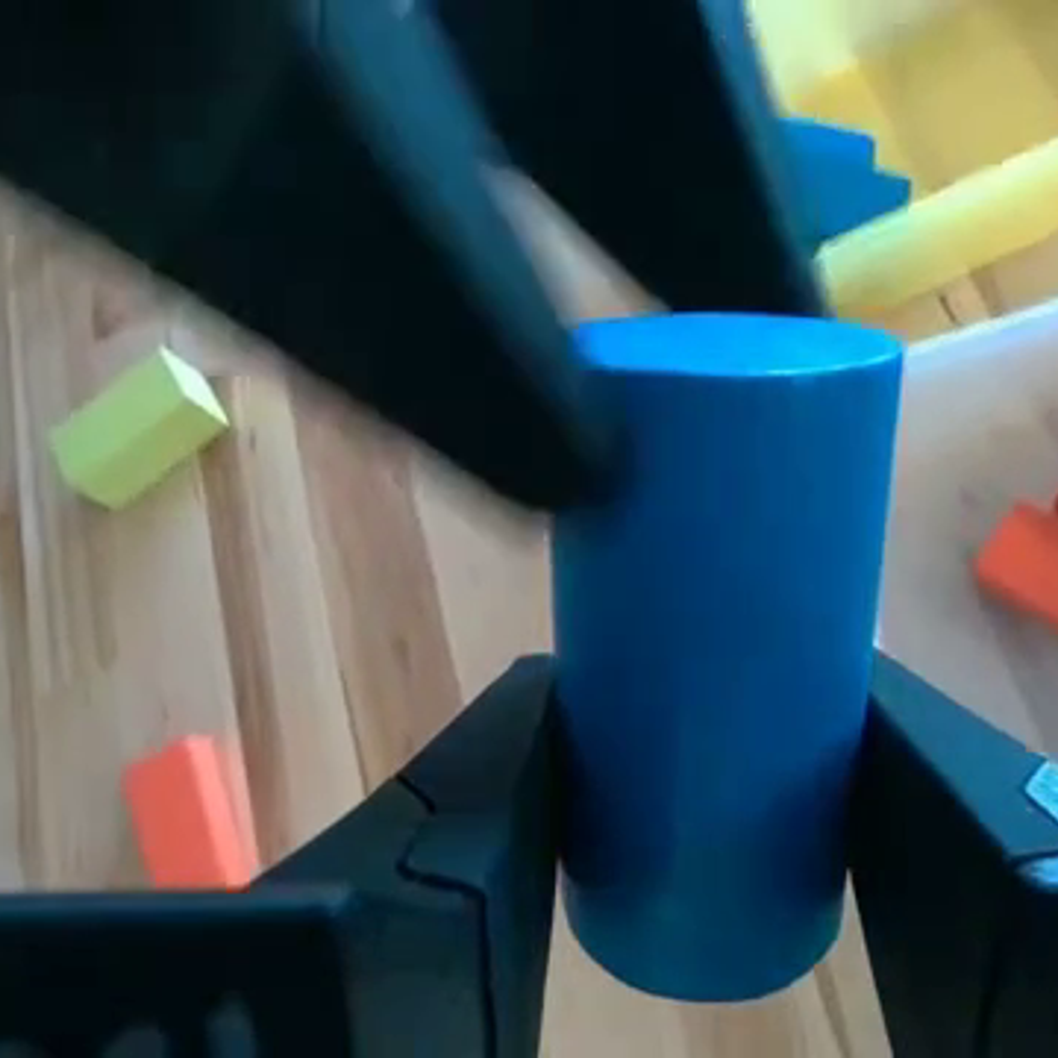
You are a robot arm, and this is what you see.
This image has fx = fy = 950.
Given the yellow bin located at (1038, 104), is the yellow-green cube located at (151, 421) left or right of it in the image? Answer: left
For grasp planning: is the width of the yellow-green cube located at (151, 421) more than 6 cm? Answer: no
Determine if the blue block located at (718, 568) sits right or left of the yellow-green cube located at (151, 421) in the picture. Answer: right
To put the yellow bin located at (1038, 104) at the yellow-green cube located at (151, 421), which way in the frame must it move? Answer with up or down. Answer: down
